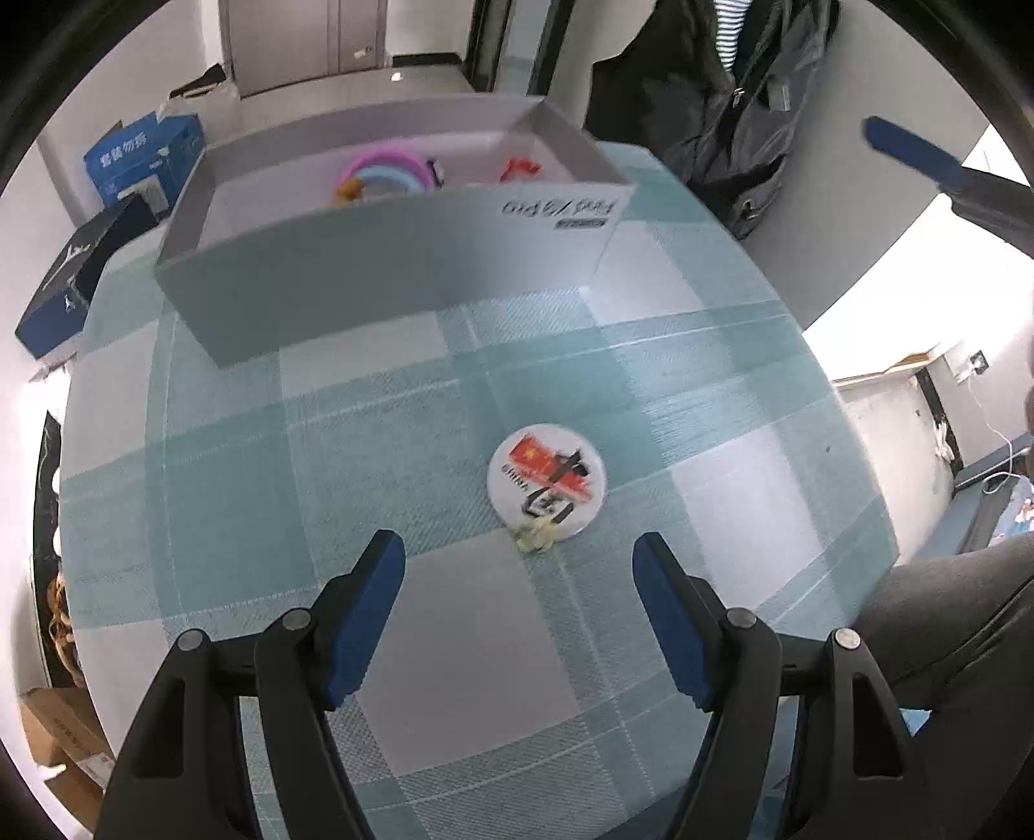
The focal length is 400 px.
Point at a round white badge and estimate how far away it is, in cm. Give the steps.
Pixel: (547, 479)
Endpoints: (514, 432), (580, 531)
Size in the image = sqrt((580 - 514)^2 + (531 - 432)^2) = 119 px
Real size ≈ 4.2 cm
Distance from the camera = focal length * real size / size in the image = 400 * 4.2 / 119 = 14.1 cm
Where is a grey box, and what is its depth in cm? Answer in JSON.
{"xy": [263, 267], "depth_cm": 10.3}
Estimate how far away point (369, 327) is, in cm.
15.4
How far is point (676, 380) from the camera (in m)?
0.173
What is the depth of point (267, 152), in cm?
12.6
